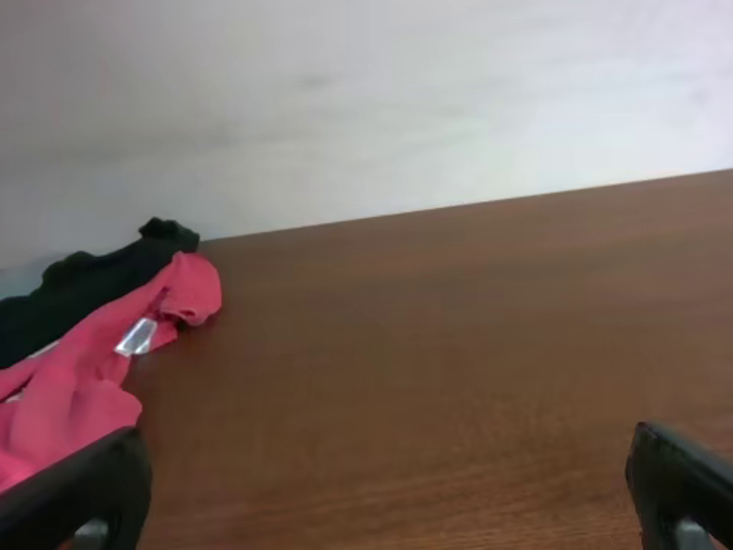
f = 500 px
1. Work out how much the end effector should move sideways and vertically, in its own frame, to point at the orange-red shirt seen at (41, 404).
Left by 8.3 inches, then down by 5.0 inches
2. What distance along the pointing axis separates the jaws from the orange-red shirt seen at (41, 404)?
6.3 inches
